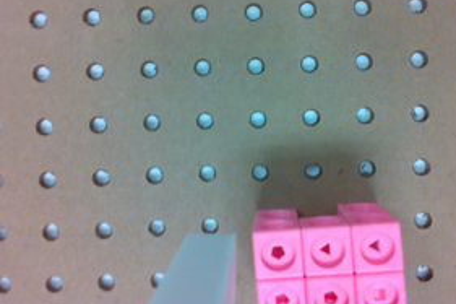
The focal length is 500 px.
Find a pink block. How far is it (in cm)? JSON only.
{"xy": [325, 234], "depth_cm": 19.7}
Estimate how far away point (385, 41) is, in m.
0.231
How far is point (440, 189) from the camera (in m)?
0.234
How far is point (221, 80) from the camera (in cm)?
23.3
